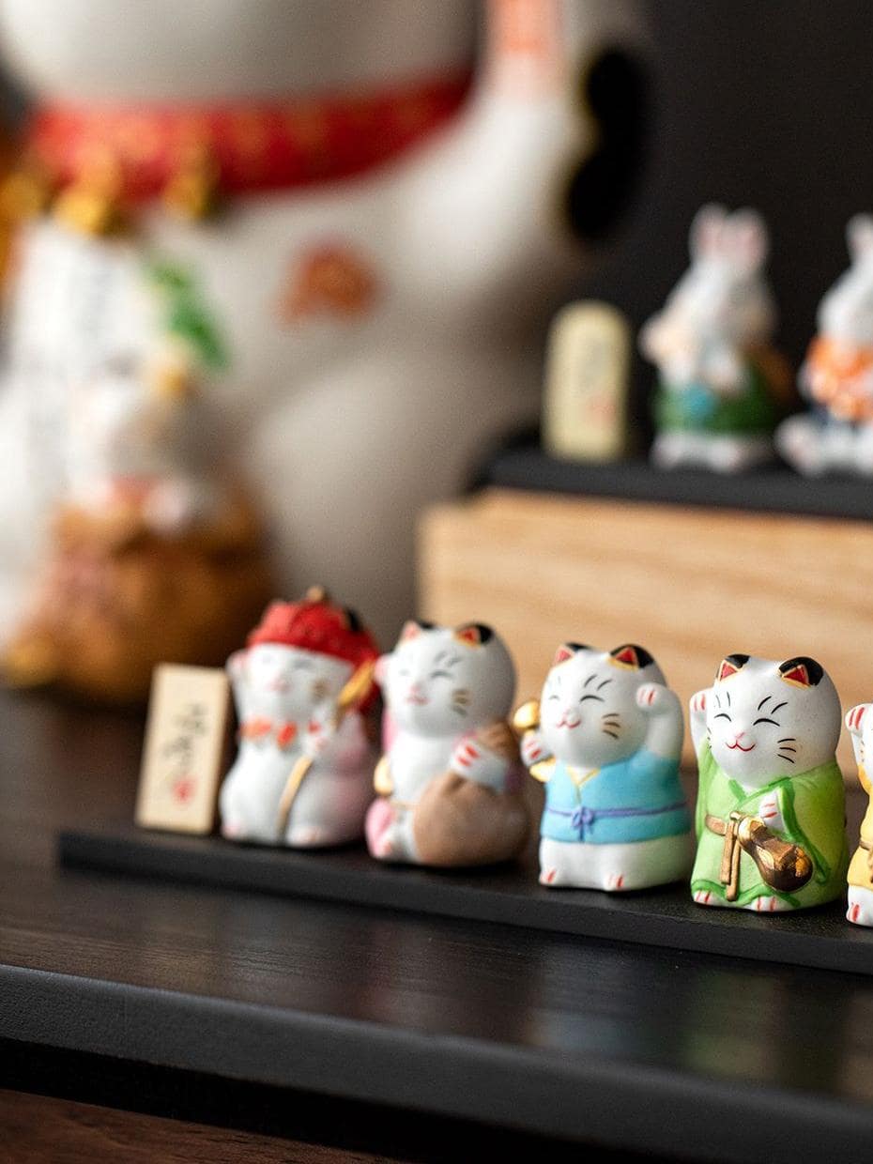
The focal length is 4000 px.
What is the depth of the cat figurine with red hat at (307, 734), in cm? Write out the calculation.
Edges: (315, 588), (299, 848)
Real size: about 4.4 cm
Size in the image = sqrt((315 - 299)^2 + (848 - 588)^2) = 260 px
Depth = focal length * real size / size in the image = 4000 * 4.4 / 260 = 67.7 cm
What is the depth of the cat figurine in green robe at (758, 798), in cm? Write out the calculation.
Edges: (766, 660), (769, 913)
Real size: about 4.0 cm
Size in the image = sqrt((769 - 766)^2 + (913 - 660)^2) = 253 px
Depth = focal length * real size / size in the image = 4000 * 4.0 / 253 = 63.2 cm
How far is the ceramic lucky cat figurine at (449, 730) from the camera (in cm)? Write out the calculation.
Edges: (447, 627), (447, 867)
Real size: about 4.0 cm
Size in the image = 867 - 627 = 240 px
Depth = focal length * real size / size in the image = 4000 * 4.0 / 240 = 66.7 cm
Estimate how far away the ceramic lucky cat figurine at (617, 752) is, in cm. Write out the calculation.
Edges: (589, 646), (608, 892)
Real size: about 4.0 cm
Size in the image = sqrt((608 - 589)^2 + (892 - 646)^2) = 247 px
Depth = focal length * real size / size in the image = 4000 * 4.0 / 247 = 64.8 cm
